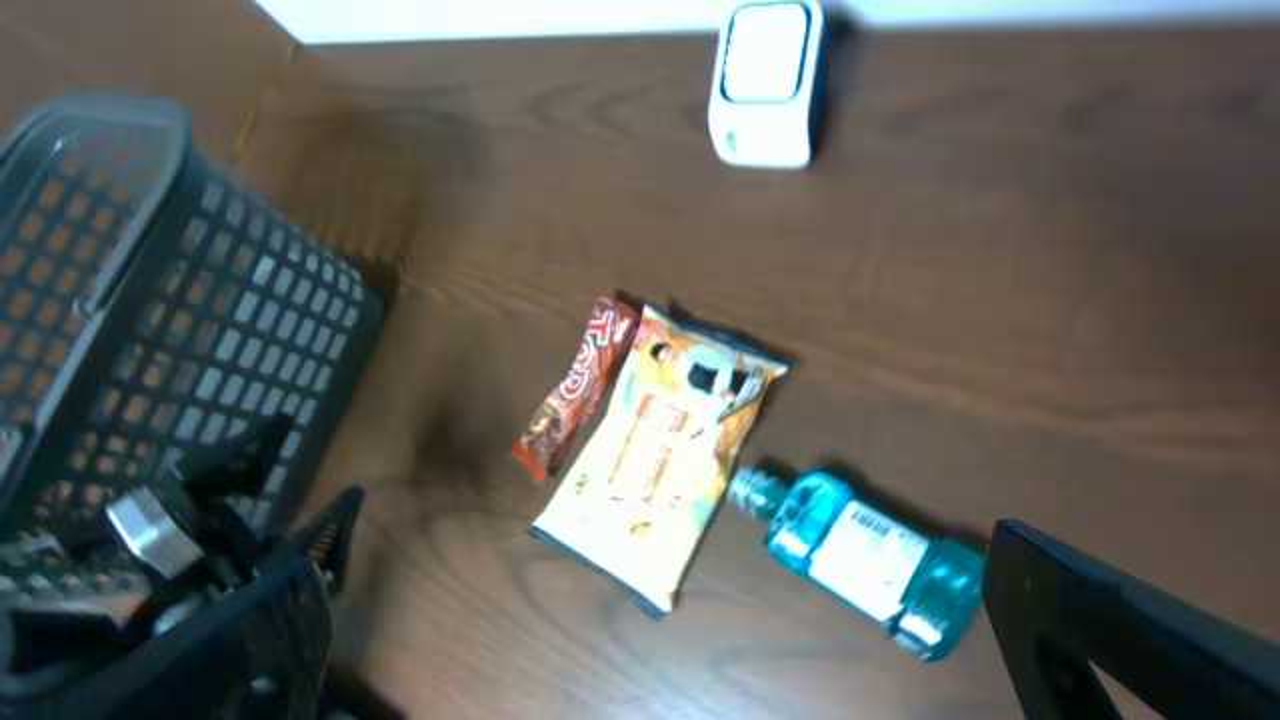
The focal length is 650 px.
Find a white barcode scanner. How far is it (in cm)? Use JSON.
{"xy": [763, 109], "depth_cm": 54.7}
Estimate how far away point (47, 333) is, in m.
0.662
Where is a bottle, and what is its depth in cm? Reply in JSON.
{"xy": [905, 573], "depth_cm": 42.2}
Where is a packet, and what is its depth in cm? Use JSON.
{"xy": [629, 511], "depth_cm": 51.5}
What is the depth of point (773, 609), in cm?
47.9
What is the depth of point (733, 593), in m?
0.494
